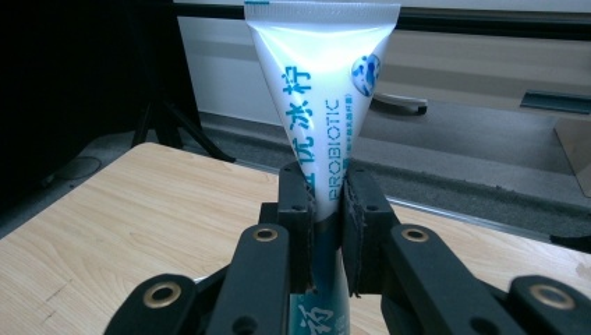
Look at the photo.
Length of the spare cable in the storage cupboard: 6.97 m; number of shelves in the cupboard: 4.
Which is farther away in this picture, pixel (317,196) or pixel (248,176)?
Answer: Pixel (248,176)
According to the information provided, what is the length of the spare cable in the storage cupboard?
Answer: The spare cable in the storage cupboard is 6.97 m long.
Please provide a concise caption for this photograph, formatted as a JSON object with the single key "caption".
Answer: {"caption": "A black gripper holds a tube upright above a light wooden table."}
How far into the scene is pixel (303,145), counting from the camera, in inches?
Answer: 3.5 in
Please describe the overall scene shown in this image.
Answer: Two black gripper jaws pinch a white and teal tube around its middle, in front of a table with a light wood-grain surface. Behind the table are pale panels and a grey floor, while the left side of the background is very dark.
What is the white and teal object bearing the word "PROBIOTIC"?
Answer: It is a squeezable tube, which appears to be a tube of toothpaste.
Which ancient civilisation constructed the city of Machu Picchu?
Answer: The Inca civilisation
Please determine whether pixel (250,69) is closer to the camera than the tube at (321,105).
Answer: No
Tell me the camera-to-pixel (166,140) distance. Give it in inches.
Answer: 61.4 in
